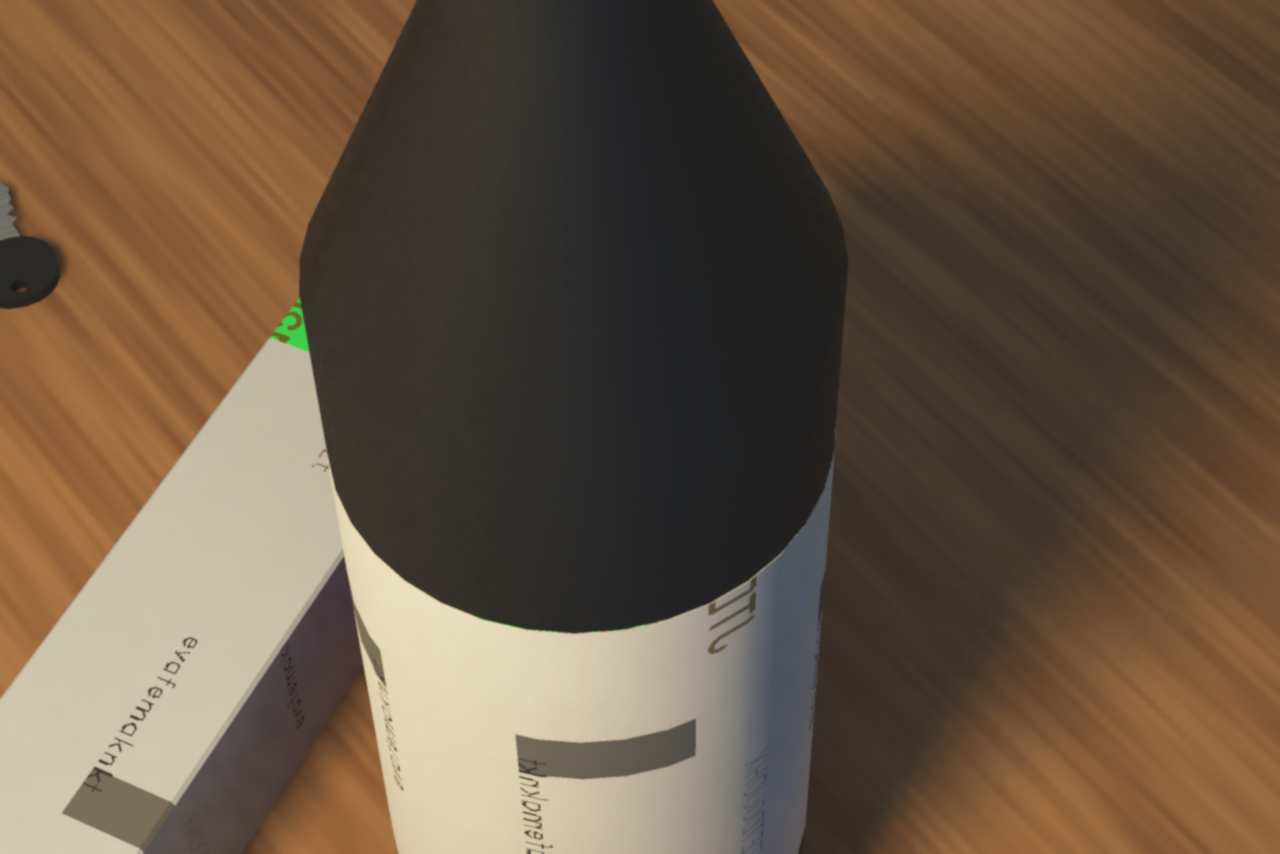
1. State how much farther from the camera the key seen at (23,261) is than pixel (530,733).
8.7 inches
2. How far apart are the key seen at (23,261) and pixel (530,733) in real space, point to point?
10.6 inches
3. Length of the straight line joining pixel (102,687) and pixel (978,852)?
6.8 inches
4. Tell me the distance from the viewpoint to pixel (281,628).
19.3 inches
